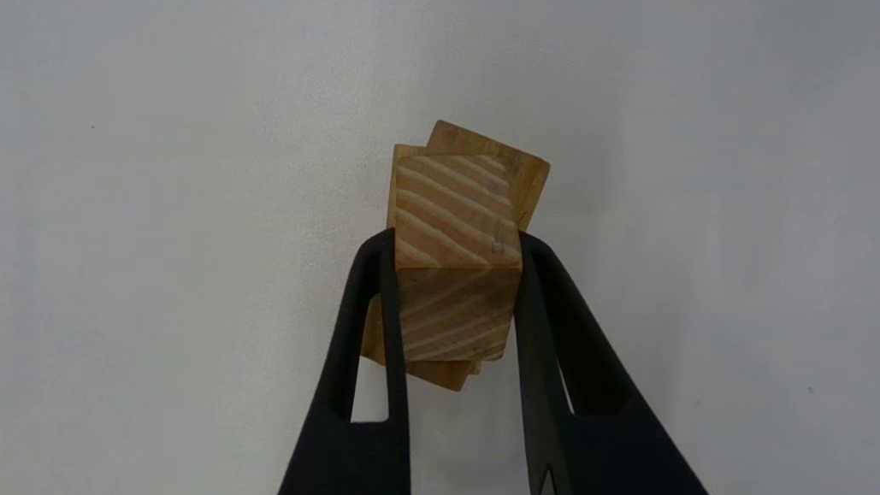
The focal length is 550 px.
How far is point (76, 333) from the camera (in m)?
0.168
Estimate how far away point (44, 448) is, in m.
0.171
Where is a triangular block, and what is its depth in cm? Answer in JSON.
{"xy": [457, 240], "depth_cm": 11.6}
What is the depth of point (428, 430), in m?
0.174
